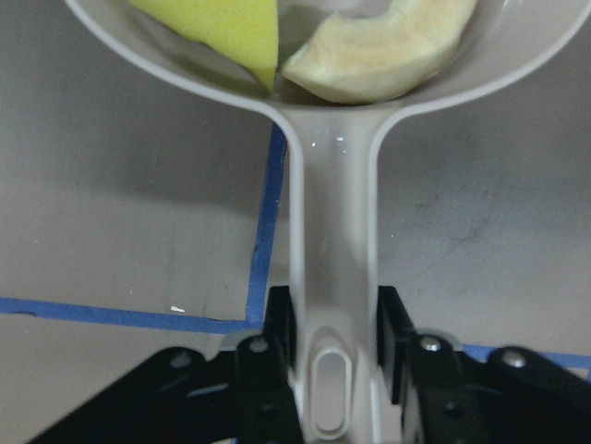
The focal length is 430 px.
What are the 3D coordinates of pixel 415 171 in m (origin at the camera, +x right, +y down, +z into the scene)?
(0.066, -0.028, 0.244)

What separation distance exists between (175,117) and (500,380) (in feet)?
0.63

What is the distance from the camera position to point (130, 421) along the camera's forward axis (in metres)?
0.08

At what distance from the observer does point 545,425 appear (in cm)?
9.3

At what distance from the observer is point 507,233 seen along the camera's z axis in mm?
257

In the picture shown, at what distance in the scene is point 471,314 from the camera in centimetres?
26.3

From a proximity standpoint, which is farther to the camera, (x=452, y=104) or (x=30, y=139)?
(x=30, y=139)

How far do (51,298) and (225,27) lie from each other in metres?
0.17

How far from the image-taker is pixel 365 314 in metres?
0.14

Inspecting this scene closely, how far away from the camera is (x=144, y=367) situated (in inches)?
3.86

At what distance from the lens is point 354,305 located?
14.6 centimetres

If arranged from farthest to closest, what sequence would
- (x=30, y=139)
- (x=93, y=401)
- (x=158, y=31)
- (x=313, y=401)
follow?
(x=30, y=139) > (x=158, y=31) > (x=313, y=401) > (x=93, y=401)

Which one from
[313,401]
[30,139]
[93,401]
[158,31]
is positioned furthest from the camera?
[30,139]

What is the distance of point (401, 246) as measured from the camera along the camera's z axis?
251 mm

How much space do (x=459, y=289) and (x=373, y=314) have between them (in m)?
0.14

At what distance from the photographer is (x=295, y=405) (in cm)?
8.4

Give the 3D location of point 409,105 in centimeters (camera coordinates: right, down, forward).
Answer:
(3.8, -4.0, 14.9)

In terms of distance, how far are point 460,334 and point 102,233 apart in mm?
219

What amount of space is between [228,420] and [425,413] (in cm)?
4.9

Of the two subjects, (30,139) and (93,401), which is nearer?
(93,401)

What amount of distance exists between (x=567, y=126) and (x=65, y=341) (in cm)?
31.4

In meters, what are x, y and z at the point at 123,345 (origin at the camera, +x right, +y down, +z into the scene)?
(-0.100, 0.071, 0.243)

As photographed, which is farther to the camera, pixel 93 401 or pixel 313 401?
pixel 313 401
